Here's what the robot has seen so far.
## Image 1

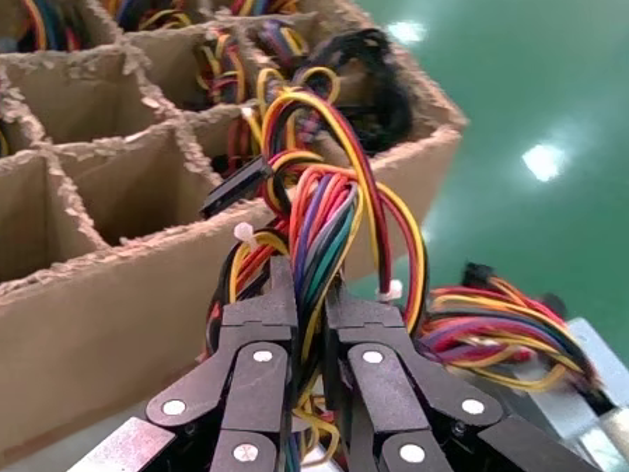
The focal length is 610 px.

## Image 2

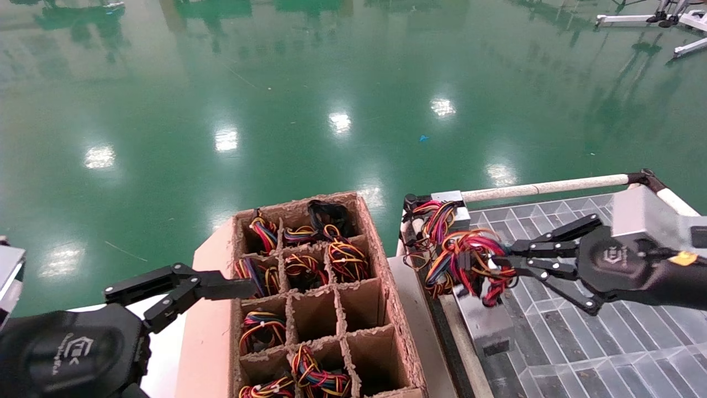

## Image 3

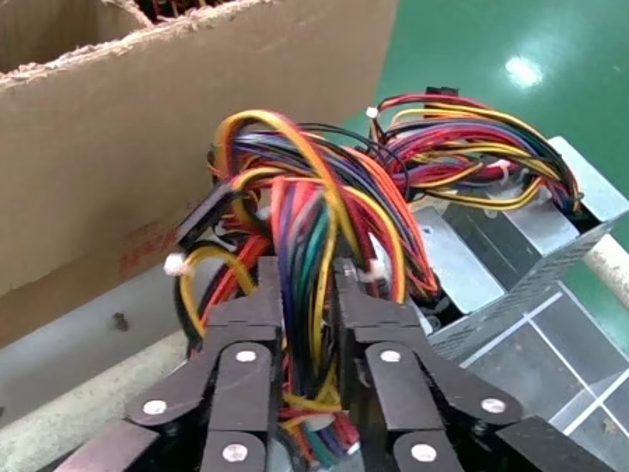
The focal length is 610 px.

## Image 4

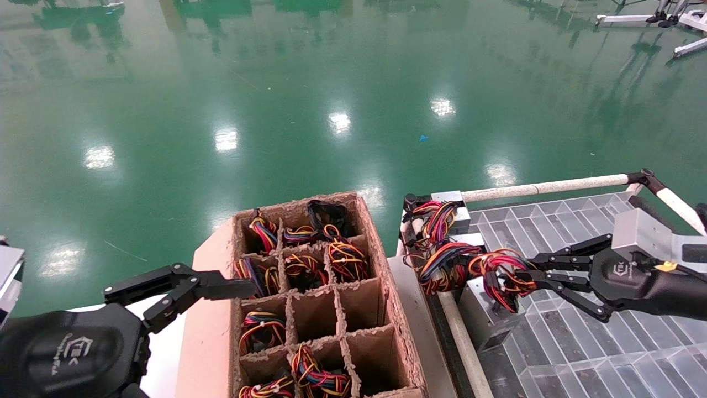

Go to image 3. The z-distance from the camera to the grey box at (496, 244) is 36 centimeters.
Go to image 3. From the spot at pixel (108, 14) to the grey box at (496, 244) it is 26 centimeters.
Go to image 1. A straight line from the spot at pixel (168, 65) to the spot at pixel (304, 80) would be 11 centimeters long.
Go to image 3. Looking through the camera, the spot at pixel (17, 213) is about 31 centimeters away.
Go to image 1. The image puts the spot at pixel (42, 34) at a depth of 40 centimeters.
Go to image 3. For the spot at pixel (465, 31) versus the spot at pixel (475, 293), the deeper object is the spot at pixel (465, 31).
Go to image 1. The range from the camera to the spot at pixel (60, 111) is 43 centimeters.
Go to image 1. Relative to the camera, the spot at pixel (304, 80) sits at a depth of 44 centimeters.
